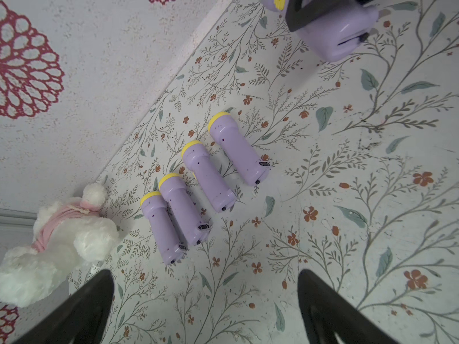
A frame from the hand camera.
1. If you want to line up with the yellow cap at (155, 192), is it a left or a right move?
Pretty sure it's left.
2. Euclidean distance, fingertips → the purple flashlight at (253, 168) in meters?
About 0.177 m straight-line.
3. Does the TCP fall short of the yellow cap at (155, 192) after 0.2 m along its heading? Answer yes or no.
Yes.
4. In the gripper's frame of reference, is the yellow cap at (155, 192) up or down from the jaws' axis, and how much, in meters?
The gripper's vertical error to the yellow cap at (155, 192), expressed in its own frame, is 0.108 m down.
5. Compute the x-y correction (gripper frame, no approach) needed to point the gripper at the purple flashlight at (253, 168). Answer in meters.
The gripper should go 0.058 m right and 0.025 m down.
